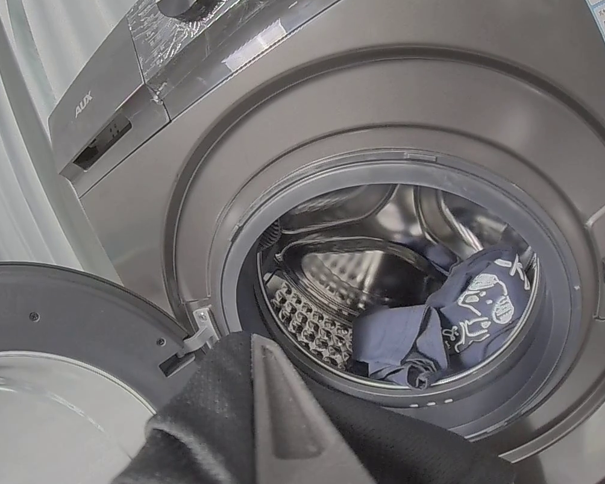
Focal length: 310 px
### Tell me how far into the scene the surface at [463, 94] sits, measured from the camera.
Looks like 181mm.

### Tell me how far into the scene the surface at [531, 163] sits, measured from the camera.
Looks like 189mm.

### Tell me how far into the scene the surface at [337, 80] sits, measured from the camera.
Looks like 200mm.

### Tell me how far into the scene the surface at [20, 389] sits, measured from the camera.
Looks like 202mm.

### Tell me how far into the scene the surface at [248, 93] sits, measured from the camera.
Looks like 214mm.

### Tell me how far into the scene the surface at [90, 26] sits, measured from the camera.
Looks like 772mm.

